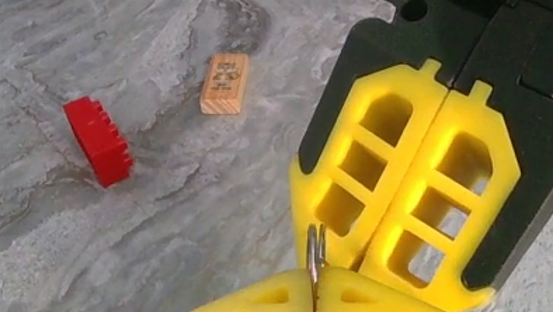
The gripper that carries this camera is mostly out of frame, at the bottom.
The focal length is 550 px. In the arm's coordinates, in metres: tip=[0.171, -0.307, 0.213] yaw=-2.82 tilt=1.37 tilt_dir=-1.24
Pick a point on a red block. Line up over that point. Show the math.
Red block: at (97, 135)
Spot straight below the gripper: below the picture
Gap right in the picture ~ -0.148 m
Gap up in the picture ~ 0.222 m
Picture right, in the arm's axes = (cos(yaw), sin(yaw)) = (cos(-2.82), sin(-2.82)) = (-0.949, -0.316)
Picture up, in the arm's axes = (-sin(yaw), cos(yaw)) = (0.316, -0.949)
Move = gap right * picture right + gap up * picture up = -0.148 * (-0.949, -0.316) + 0.222 * (0.316, -0.949) = (0.211, -0.164) m
New position = tip + move = (0.171, -0.307) + (0.211, -0.164) = (0.382, -0.471) m
Distance to move = sqrt(0.211**2 + (-0.164)**2) = 0.267 m
Lined up to begin with (within 0.02 m)? 0.267 >= 0.02, so no
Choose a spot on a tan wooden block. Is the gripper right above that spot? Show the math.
Tan wooden block: at (229, 68)
Spot straight below the gripper: below the picture
Gap right in the picture ~ -0.071 m
Gap up in the picture ~ 0.316 m
Picture right, in the arm's axes = (cos(yaw), sin(yaw)) = (cos(-2.82), sin(-2.82)) = (-0.949, -0.316)
Picture up, in the arm's axes = (-sin(yaw), cos(yaw)) = (0.316, -0.949)
Move = gap right * picture right + gap up * picture up = -0.071 * (-0.949, -0.316) + 0.316 * (0.316, -0.949) = (0.167, -0.277) m
New position = tip + move = (0.171, -0.307) + (0.167, -0.277) = (0.338, -0.584) m
Distance to move = sqrt(0.167**2 + (-0.277)**2) = 0.323 m
Lined up (within 0.02 m)? 0.323 >= 0.02, so no
